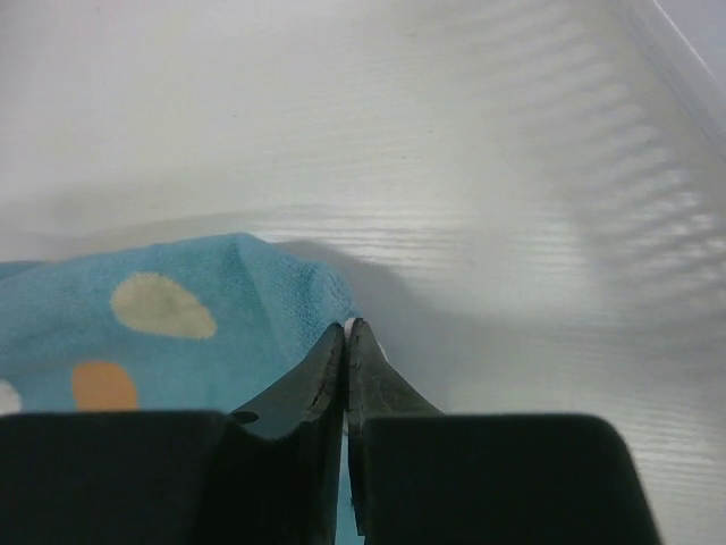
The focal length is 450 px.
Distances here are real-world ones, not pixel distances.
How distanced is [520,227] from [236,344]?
0.138 metres

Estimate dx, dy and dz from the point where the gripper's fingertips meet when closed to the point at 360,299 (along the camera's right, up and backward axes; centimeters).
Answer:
(0.3, 0.9, -5.4)

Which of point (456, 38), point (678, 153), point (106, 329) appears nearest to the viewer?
point (678, 153)

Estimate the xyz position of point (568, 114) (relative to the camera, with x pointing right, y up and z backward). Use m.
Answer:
(0.081, 0.064, -0.177)

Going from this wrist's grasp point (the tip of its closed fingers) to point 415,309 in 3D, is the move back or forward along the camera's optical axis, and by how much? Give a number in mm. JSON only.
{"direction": "forward", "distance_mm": 47}

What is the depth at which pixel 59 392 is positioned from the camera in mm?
247

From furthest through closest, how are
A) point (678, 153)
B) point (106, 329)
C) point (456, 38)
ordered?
point (106, 329)
point (456, 38)
point (678, 153)

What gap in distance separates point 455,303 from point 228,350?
109 millimetres

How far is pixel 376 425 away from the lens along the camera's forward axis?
34 millimetres

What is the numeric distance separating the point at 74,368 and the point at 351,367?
208 millimetres

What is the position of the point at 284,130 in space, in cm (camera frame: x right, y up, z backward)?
(-3.8, 6.9, -21.1)

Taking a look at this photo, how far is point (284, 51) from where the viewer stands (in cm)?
21.0

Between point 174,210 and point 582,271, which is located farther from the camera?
point 174,210

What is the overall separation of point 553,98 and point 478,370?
11.5 centimetres

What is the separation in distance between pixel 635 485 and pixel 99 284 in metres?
0.222

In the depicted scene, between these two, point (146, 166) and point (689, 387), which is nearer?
point (689, 387)

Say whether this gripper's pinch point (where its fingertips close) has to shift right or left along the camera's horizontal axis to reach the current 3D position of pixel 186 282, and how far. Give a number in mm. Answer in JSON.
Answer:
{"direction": "left", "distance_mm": 74}

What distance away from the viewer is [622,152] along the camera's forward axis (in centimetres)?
17.1

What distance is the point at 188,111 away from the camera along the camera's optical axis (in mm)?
225

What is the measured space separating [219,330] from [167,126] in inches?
4.29

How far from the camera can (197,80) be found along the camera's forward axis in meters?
0.223

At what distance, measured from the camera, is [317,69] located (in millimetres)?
206

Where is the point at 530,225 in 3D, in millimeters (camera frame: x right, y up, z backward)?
(67, 21, -182)

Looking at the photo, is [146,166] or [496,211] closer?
[496,211]

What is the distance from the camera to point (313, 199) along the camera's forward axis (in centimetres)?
20.8

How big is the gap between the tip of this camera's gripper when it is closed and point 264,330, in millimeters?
67

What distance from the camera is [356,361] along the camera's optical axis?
107 millimetres
